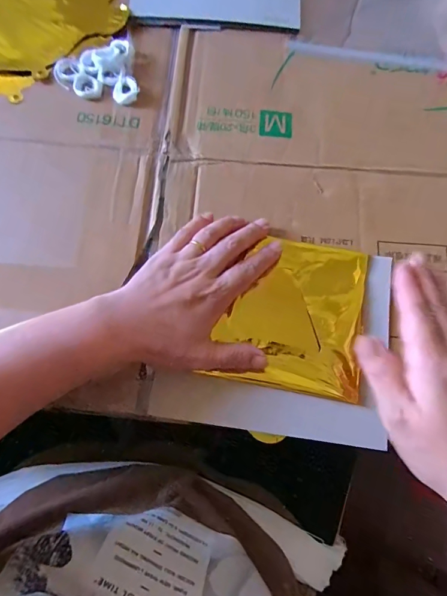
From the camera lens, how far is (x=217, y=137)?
37.8 cm

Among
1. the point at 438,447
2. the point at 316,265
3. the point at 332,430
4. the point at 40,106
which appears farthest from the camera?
the point at 40,106

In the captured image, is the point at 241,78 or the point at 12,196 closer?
the point at 12,196

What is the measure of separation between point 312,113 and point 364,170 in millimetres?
86

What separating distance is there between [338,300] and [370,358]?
8.8cm

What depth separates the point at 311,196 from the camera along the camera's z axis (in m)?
0.359

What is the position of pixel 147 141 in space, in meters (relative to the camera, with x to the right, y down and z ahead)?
(-0.077, -0.158, 0.375)

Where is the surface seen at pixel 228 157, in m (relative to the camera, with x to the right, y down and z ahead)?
(0.005, -0.140, 0.369)

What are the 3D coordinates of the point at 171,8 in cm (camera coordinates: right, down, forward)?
(-6.0, -33.6, 43.0)

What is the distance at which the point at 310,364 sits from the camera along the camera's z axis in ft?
1.017

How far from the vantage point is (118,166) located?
0.362m

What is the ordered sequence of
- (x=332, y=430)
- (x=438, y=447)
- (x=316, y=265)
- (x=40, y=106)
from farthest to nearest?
(x=40, y=106)
(x=316, y=265)
(x=332, y=430)
(x=438, y=447)

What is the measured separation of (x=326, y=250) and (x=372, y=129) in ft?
0.480

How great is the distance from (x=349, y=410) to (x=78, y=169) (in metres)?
0.334

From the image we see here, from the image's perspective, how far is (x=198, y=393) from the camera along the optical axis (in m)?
0.314

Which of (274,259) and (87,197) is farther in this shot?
(87,197)

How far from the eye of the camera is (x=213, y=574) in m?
0.312

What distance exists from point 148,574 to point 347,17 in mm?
597

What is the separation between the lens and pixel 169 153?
370mm

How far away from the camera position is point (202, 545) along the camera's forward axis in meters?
0.331

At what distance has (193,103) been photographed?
391 mm

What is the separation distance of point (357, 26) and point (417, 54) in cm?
7.7

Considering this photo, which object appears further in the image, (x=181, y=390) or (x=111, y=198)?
(x=111, y=198)
